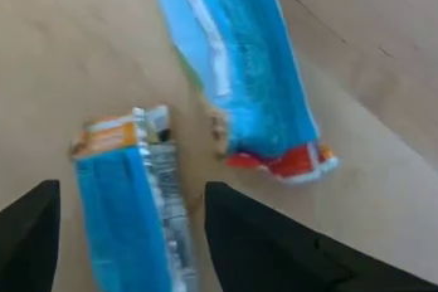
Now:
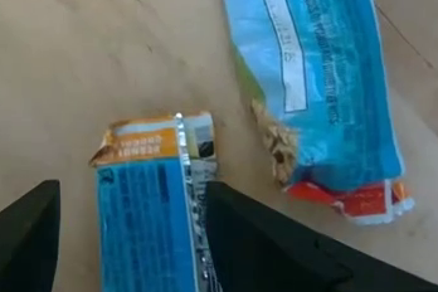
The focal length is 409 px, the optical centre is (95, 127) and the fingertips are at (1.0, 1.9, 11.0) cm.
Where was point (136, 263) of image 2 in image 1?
[115, 236]
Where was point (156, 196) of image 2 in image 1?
[124, 178]
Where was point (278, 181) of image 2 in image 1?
[218, 155]
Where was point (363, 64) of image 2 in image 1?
[271, 51]
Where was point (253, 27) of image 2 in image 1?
[187, 29]
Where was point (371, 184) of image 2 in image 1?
[295, 148]
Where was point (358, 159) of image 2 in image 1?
[277, 129]
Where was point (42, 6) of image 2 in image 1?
[18, 32]
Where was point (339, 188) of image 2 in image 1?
[269, 155]
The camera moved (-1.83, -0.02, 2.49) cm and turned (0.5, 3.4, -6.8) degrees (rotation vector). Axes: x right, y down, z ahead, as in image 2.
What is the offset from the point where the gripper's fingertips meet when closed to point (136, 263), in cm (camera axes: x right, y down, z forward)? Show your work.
Same point in image 1: (115, 236)
Lens distortion: small
With the camera's turn undone = (115, 236) rotated by (-0.5, -3.4, 6.8) degrees = (78, 240)
Shift in x = 78 - 136 = -58 px
Pixels from centre = 78 - 95 = -17 px
Depth = (focal length · move right - pixels from centre · move ahead) / shift = (409 · (-1.83) - (-17) · 2.49) / (-58) = (-748.47 - (-42.33)) / (-58) = -706.14 / (-58) = 12.2 cm
Right of the camera = (x - centre x) · depth / focal length = (136 - 95) · 12.2 / 409 = 1.2 cm
Down from the camera = (y - centre y) · depth / focal length = (263 - 127) · 12.2 / 409 = 4.1 cm
Offset = (right, down, depth) - fingertips = (1.2, 4.1, 12.2) - (1.0, 1.9, 11.0) = (0.2, 2.2, 1.2) cm
Would closing now pinch that exact spot? no
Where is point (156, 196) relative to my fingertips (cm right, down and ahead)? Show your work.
Same point in image 1: (124, 178)
Lens distortion: small
With the camera's turn undone = (124, 178) rotated by (-0.5, -3.4, 6.8) degrees = (93, 183)
Shift in x = 93 - 156 = -63 px
Pixels from centre = 93 - 95 = -2 px
Depth = (focal length · move right - pixels from centre · move ahead) / shift = (409 · (-1.83) - (-2) · 2.49) / (-63) = (-748.47 - (-4.98)) / (-63) = -743.49 / (-63) = 11.8 cm
Right of the camera = (x - centre x) · depth / focal length = (156 - 95) · 11.8 / 409 = 1.8 cm
Down from the camera = (y - centre y) · depth / focal length = (196 - 127) · 11.8 / 409 = 2.0 cm
Offset = (right, down, depth) - fingertips = (1.8, 2.0, 11.8) - (1.0, 1.9, 11.0) = (0.8, 0.1, 0.8) cm
Would closing now pinch that exact spot? maybe
